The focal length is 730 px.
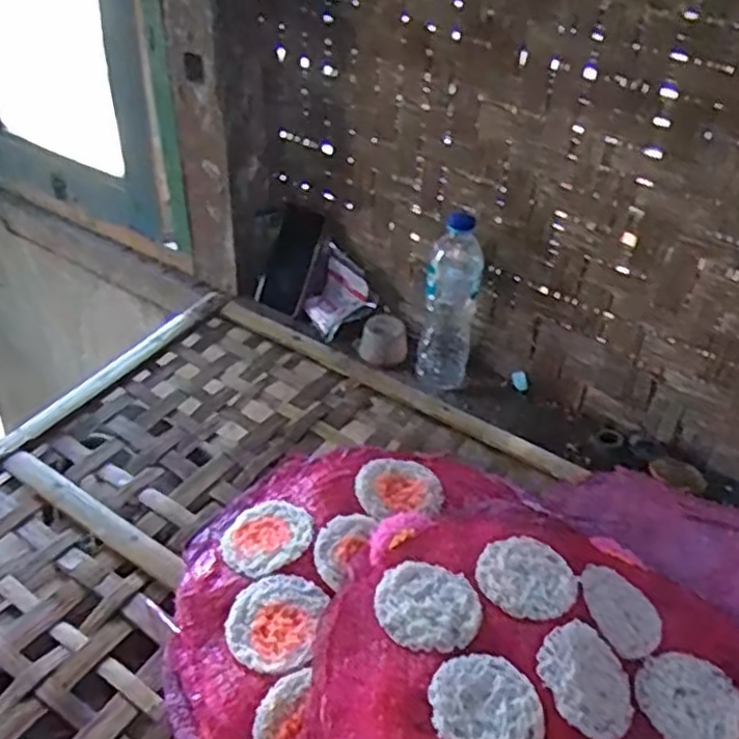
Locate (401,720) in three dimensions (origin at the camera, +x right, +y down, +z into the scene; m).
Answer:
(0.021, 0.229, 0.480)

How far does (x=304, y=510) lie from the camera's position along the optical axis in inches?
24.92

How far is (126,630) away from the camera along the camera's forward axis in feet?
1.88

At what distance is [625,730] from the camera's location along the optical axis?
51.3cm

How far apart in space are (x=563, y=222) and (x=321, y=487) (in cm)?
38.1

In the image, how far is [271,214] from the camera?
39.92 inches

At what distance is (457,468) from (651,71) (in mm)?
393

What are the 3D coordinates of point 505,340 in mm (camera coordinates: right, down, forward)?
(171, -36, 922)

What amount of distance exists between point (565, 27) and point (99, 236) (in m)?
0.77

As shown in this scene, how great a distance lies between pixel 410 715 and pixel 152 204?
814mm

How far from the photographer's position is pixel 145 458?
0.69 metres

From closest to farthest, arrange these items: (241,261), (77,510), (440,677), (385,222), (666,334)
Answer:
(440,677), (77,510), (666,334), (385,222), (241,261)

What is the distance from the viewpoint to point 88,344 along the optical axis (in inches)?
51.08

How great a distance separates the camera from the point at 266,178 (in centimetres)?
97.3

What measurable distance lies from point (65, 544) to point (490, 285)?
21.18 inches

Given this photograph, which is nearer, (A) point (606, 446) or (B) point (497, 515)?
(B) point (497, 515)

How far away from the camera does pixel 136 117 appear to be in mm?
1011

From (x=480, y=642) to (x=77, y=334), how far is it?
3.307ft

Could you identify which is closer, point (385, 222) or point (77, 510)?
point (77, 510)

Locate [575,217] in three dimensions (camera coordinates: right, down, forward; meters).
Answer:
(0.214, -0.158, 0.765)

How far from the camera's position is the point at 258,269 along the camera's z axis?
1037mm

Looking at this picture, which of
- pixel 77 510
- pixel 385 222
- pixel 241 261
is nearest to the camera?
pixel 77 510

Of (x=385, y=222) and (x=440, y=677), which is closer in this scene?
(x=440, y=677)
